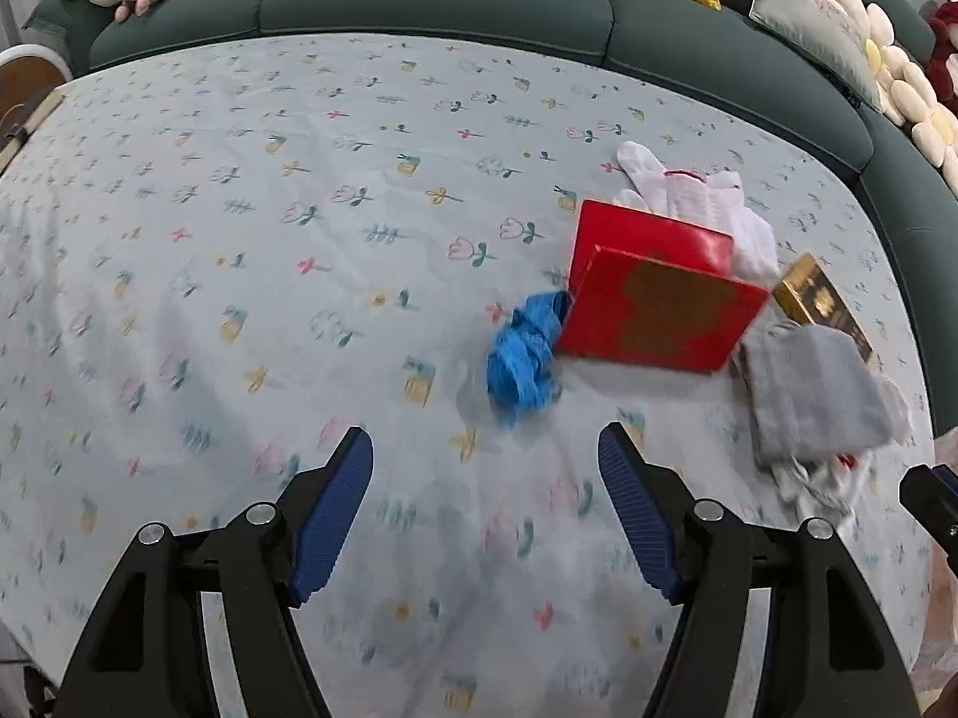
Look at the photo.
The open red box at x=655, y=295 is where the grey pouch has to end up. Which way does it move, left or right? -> Left
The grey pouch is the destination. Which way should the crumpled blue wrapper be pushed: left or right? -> Right
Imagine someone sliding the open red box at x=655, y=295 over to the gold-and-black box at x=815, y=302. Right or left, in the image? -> Right
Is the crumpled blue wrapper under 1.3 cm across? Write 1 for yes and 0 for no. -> 0
